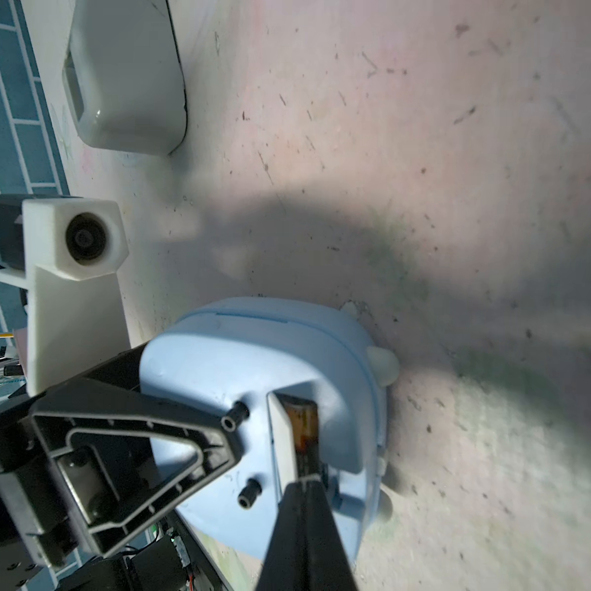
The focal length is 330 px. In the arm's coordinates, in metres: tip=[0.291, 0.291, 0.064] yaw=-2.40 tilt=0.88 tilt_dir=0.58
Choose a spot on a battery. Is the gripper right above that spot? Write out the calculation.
Battery: at (308, 435)
Where the gripper would land: (338, 467)
Error right in the picture ≈ -0.006 m
Error up in the picture ≈ 0.011 m
Picture right, in the arm's axes = (cos(yaw), sin(yaw)) = (cos(-2.40), sin(-2.40)) = (-0.737, -0.675)
Picture up, in the arm's axes = (-sin(yaw), cos(yaw)) = (0.675, -0.737)
Move = error right × picture right + error up × picture up = -0.006 × (-0.737, -0.675) + 0.011 × (0.675, -0.737) = (0.012, -0.004) m
New position = tip + move = (0.291, 0.291) + (0.012, -0.004) = (0.303, 0.287) m
Distance to move = √(0.012² + (-0.004)²) = 0.013 m
Lined up (within 0.02 m)? 0.013 < 0.02, so yes
